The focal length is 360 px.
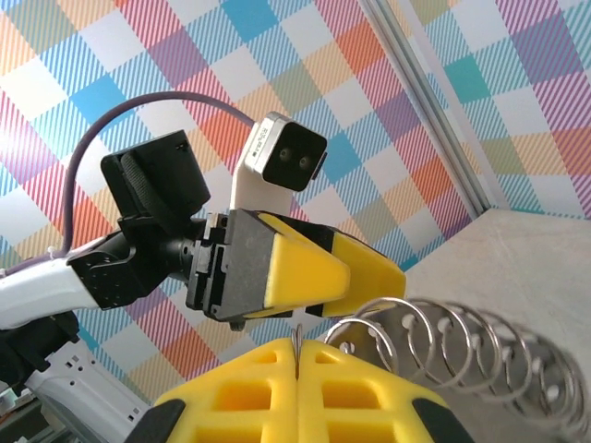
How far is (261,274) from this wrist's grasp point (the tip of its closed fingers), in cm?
7.9

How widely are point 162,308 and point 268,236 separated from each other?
2.251 ft

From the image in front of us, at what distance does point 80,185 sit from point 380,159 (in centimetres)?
64.2

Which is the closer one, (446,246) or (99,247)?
(99,247)

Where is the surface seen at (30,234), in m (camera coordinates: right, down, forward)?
(-0.512, 0.024, 0.707)

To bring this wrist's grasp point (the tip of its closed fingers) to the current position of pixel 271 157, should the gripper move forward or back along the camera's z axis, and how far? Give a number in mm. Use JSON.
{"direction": "forward", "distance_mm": 138}

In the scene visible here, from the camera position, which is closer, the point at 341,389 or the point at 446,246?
the point at 341,389

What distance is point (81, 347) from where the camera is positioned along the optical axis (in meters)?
0.457

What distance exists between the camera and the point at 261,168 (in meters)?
0.232

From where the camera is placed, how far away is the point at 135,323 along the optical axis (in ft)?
2.530

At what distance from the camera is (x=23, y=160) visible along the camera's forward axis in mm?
688

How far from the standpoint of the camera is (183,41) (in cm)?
72.1

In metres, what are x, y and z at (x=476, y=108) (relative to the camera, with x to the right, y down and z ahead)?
(0.376, -0.233, 0.732)

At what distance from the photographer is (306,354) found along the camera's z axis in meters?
0.081

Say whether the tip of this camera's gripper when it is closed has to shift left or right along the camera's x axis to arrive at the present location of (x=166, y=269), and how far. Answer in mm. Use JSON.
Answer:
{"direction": "left", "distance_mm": 102}

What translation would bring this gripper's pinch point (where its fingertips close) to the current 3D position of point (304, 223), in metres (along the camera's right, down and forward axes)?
(0.008, -0.034, 0.158)

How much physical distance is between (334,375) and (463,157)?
89.6 centimetres

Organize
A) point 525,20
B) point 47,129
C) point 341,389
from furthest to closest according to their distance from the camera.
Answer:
point 47,129
point 525,20
point 341,389

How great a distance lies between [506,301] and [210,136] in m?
0.622

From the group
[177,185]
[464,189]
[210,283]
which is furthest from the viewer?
[464,189]

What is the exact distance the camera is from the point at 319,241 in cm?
25.4

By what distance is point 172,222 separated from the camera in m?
0.266

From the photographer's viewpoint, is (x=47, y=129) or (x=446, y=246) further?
(x=446, y=246)

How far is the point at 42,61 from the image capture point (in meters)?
0.674

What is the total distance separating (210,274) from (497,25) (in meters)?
0.639

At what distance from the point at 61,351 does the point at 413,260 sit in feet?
2.433

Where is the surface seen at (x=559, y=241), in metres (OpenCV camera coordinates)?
(0.463, 0.032, 0.621)
